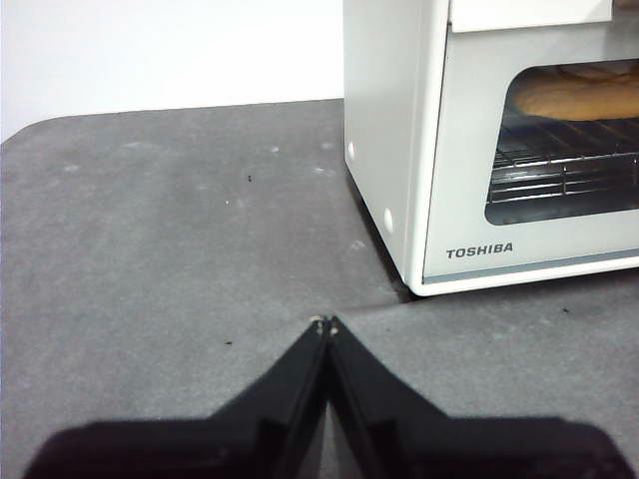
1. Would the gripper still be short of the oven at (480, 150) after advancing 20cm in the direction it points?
nope
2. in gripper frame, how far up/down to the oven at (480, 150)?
up: 3.4cm
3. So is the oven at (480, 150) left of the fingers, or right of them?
right
